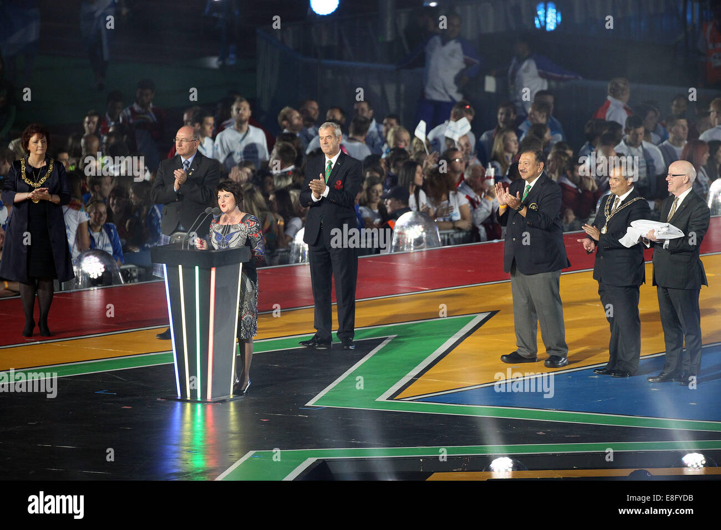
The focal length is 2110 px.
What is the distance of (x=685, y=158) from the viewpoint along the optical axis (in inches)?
1330

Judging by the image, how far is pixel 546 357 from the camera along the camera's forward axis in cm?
1686

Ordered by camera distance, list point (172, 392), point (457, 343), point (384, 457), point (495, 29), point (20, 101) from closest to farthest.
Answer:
1. point (384, 457)
2. point (172, 392)
3. point (457, 343)
4. point (20, 101)
5. point (495, 29)

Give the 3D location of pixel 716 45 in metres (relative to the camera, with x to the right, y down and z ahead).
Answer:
(6.73, -4.16, 39.84)

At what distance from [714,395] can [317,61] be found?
19.2 metres

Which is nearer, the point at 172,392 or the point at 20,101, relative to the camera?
the point at 172,392

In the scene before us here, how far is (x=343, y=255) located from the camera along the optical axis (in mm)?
16922

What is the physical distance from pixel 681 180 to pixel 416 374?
8.25ft

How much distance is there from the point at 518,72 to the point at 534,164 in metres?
18.9

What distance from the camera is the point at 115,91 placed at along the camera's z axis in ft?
89.8

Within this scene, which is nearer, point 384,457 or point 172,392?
point 384,457

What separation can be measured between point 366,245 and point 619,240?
1172cm

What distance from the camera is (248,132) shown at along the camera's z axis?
27797 mm

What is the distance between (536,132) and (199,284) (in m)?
17.8

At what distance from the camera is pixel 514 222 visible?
16125mm

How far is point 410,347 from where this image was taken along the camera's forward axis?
57.9 ft

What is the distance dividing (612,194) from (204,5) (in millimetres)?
16681

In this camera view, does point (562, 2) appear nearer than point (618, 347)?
No

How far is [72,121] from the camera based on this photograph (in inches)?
1097

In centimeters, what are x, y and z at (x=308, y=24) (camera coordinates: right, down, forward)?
(-81, -378, 3306)

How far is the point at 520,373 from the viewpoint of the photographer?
51.7 ft

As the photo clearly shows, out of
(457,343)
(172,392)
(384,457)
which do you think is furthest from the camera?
(457,343)

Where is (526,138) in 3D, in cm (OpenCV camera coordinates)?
(194, -148, 2466)
